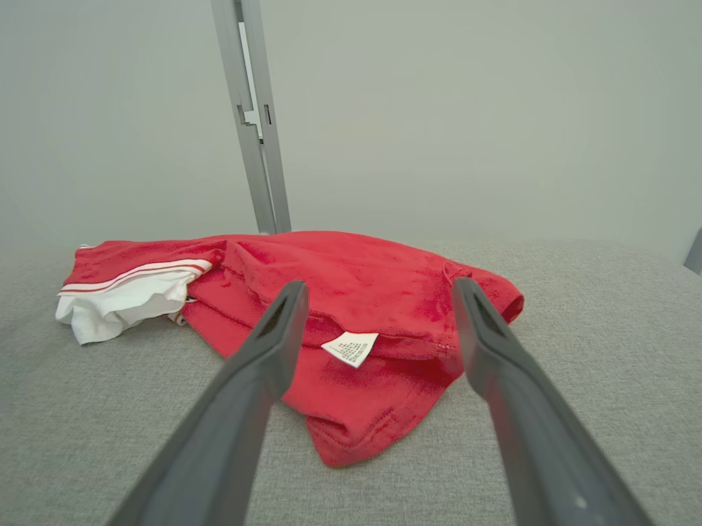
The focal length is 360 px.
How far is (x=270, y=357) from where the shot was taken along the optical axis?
0.082 metres

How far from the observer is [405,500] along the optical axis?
0.189 metres

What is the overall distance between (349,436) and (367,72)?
25.23 inches

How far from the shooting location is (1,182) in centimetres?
79.5

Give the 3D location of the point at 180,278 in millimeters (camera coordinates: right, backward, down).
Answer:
(-150, -324, 14)

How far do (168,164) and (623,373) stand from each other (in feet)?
2.690

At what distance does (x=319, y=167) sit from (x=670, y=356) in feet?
2.090

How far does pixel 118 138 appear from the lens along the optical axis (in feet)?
2.420

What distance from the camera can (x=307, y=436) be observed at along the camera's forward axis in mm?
222

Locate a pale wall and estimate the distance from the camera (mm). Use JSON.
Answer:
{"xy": [484, 109], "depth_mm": 676}

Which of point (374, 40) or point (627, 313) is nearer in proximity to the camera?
point (627, 313)

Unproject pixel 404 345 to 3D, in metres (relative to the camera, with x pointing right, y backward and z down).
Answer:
(0.033, -0.224, 0.052)

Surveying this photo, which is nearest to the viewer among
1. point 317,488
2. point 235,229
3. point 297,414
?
point 317,488

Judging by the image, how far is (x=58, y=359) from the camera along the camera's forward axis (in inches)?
11.46

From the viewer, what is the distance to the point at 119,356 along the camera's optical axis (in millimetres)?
290

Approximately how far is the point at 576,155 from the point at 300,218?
591 mm

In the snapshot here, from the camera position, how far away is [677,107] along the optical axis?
0.648 m

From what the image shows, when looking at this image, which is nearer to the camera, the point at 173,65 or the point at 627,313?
the point at 627,313
